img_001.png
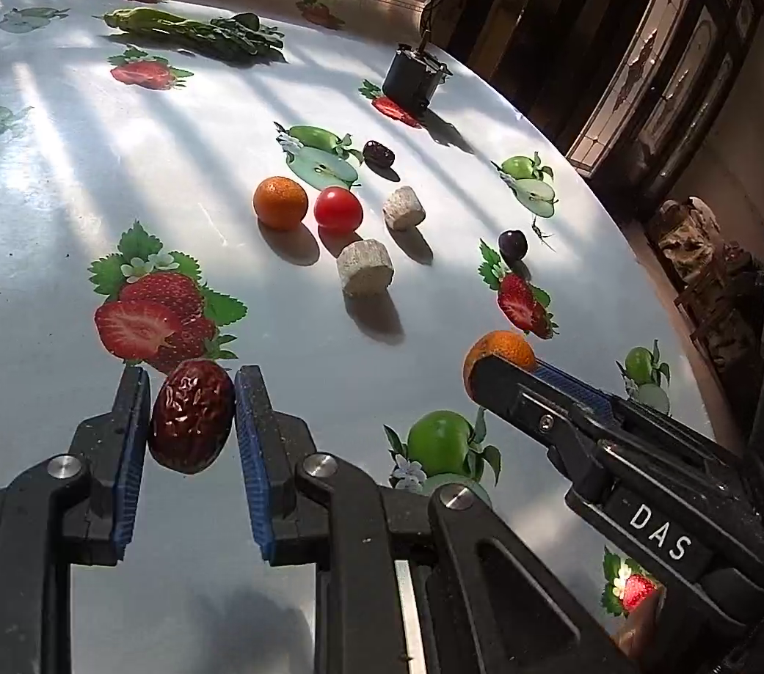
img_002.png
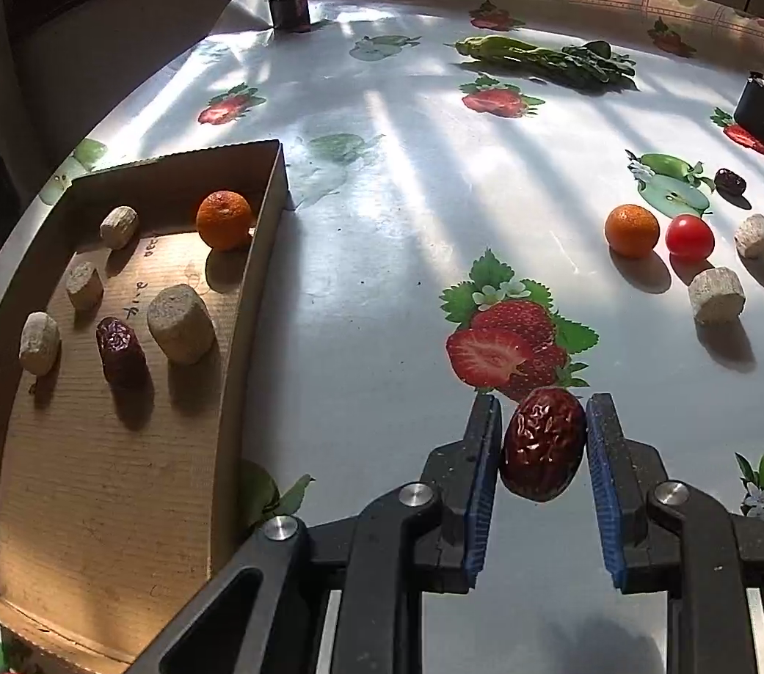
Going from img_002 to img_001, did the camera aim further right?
Yes.
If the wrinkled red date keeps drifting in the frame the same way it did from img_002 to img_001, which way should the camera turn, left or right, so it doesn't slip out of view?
Left.
